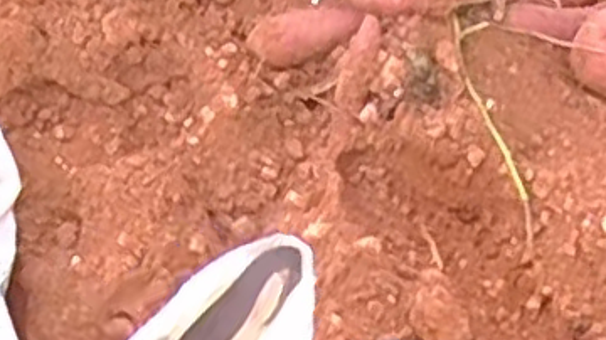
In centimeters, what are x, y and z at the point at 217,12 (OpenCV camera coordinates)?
(-9.5, -17.7, 107.4)

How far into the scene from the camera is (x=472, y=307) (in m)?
0.844

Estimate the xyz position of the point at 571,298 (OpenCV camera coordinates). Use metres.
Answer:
(0.234, 0.112, 0.834)

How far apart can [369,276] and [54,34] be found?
423 mm

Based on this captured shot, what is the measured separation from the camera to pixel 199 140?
3.137 ft

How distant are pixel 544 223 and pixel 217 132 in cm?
33.0

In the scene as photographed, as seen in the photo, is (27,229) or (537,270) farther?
(27,229)

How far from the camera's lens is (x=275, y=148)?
98.2cm

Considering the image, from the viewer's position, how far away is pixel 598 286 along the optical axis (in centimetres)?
82.3

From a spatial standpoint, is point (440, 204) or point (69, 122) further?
point (69, 122)

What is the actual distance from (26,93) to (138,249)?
248 mm

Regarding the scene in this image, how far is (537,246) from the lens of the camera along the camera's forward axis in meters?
0.868

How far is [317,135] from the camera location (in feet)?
3.280

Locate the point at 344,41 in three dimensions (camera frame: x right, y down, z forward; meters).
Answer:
(0.044, -0.136, 1.011)

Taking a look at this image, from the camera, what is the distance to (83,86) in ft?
3.315

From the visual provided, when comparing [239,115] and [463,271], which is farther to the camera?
[239,115]

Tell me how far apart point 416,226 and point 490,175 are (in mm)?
87

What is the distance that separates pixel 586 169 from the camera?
35.17 inches

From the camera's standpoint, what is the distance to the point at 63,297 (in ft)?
2.963

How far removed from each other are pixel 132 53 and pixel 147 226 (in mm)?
200

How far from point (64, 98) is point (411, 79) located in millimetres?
369
